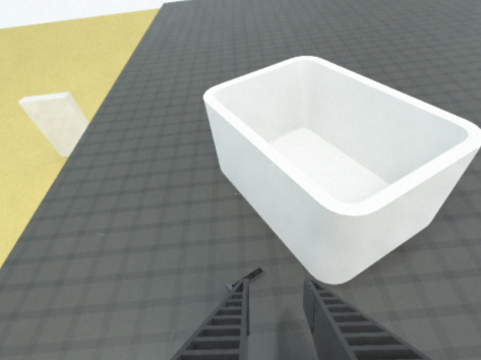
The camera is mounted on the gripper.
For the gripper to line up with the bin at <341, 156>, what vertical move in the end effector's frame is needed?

Should be 5.8 centimeters up.

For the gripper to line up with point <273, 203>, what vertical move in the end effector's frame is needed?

Should be 3.0 centimeters up.

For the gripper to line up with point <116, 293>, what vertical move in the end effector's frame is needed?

Should be 3.3 centimeters down.

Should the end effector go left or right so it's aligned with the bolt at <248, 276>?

I'd say left.

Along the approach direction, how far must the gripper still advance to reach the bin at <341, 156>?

Roughly 15.0 centimeters.

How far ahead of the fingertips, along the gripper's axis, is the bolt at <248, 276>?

The bolt at <248, 276> is 4.9 centimeters ahead.

